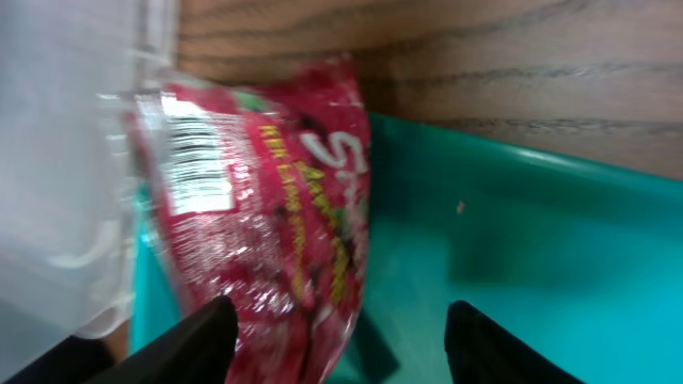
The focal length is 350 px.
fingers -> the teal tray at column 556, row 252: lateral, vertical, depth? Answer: right 6.4cm; up 1.2cm; forward 1.3cm
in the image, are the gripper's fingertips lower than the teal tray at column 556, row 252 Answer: yes
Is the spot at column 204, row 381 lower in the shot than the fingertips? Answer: yes
